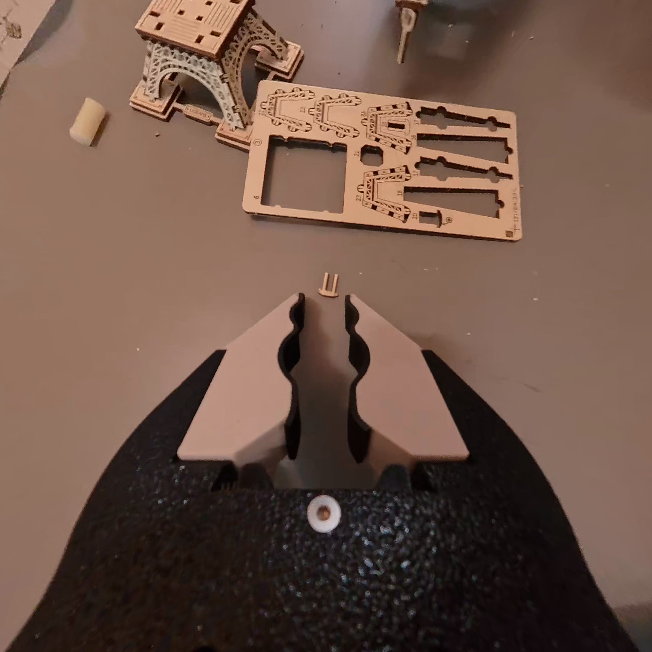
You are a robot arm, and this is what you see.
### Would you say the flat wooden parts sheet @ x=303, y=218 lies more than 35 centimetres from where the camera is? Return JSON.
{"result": false}

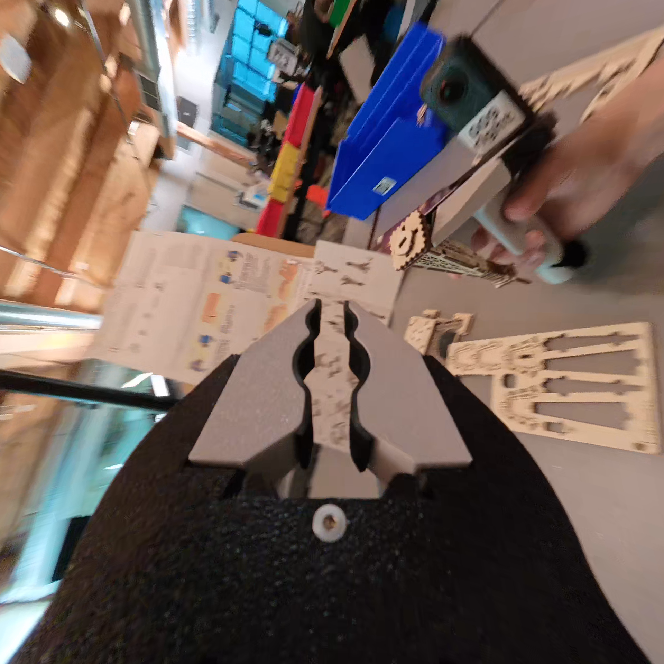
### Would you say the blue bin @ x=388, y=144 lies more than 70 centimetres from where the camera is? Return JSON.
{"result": false}

